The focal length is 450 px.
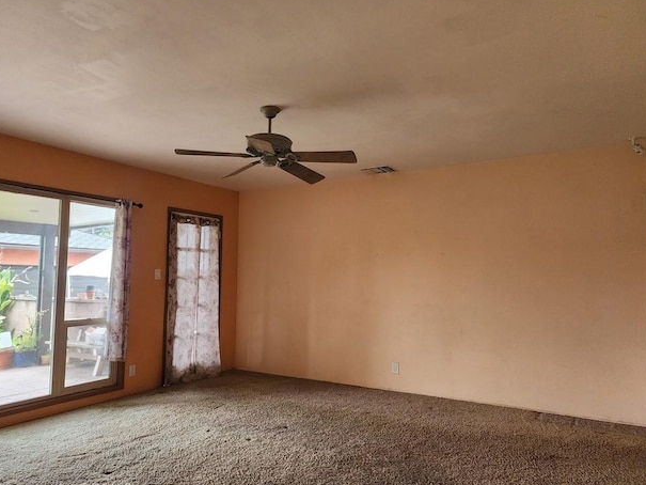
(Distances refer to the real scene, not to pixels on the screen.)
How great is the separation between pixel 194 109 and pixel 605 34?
253 centimetres

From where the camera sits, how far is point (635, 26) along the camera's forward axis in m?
2.15

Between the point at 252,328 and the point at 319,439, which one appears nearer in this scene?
the point at 319,439

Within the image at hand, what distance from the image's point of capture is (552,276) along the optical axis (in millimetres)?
4272

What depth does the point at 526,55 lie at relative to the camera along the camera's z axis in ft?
7.98

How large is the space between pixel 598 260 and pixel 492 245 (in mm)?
922

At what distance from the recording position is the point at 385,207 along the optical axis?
17.2 ft

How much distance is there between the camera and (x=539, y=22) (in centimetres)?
213

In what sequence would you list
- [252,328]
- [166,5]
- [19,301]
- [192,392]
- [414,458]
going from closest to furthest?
[166,5], [414,458], [19,301], [192,392], [252,328]

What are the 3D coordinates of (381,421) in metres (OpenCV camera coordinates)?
(0.51, 1.56, 3.92)

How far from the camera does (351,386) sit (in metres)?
5.21

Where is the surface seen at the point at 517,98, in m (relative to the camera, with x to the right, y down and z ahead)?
(1.31, -0.97, 3.02)

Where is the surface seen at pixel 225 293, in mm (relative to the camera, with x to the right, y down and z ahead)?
(-1332, 694, 6108)

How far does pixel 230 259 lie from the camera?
20.3ft

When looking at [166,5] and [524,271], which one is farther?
[524,271]

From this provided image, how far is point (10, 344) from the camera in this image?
388cm

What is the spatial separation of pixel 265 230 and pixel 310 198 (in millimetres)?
815

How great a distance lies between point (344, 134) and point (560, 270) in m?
2.41

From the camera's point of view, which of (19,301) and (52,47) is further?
(19,301)

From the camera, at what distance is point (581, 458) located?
124 inches

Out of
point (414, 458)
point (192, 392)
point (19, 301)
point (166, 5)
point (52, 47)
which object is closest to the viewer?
point (166, 5)

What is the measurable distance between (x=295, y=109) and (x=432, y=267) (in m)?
2.52

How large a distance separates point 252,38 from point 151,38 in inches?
20.4
